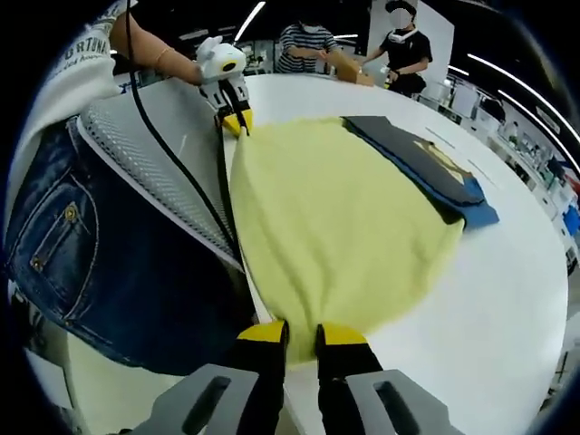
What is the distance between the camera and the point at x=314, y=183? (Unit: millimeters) 202 mm.
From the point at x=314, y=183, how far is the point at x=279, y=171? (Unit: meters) 0.05 m.
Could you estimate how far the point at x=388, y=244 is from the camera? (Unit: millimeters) 150 mm.
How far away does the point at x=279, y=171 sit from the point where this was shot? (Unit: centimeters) 22 cm.
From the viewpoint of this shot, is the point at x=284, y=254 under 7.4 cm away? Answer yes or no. No.
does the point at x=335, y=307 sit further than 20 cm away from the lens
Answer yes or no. No.
